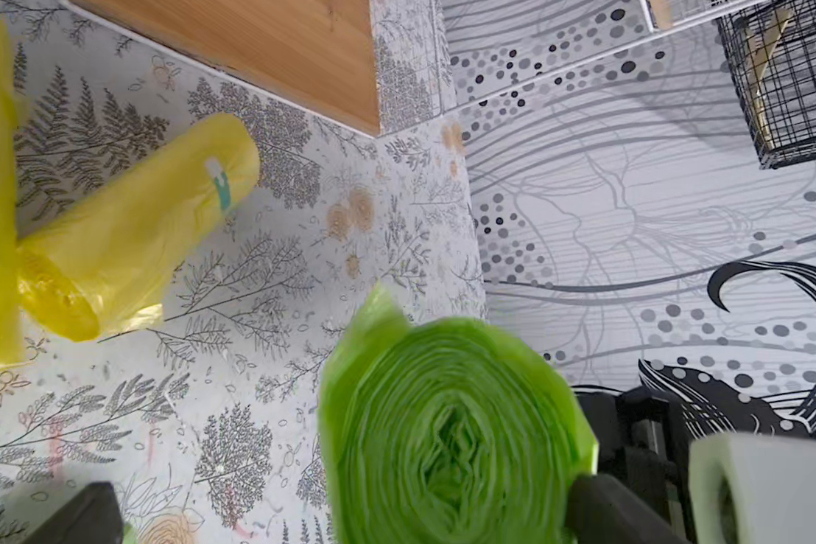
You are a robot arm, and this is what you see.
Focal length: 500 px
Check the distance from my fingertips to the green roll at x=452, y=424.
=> About 2.5 cm.
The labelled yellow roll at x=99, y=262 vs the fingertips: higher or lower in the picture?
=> Higher.
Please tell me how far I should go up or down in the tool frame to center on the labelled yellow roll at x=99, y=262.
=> 2.2 cm down.
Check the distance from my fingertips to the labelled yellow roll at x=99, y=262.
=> About 15.6 cm.
